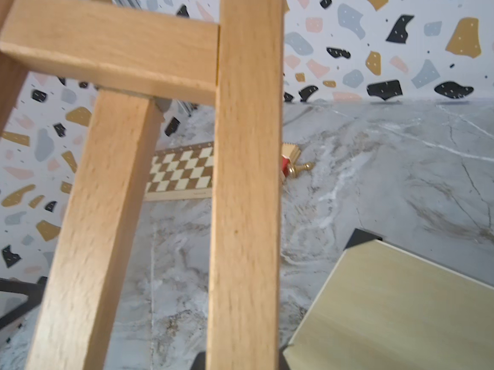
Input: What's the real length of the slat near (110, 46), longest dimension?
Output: approximately 6 centimetres
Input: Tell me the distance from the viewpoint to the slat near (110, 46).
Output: approximately 9 centimetres
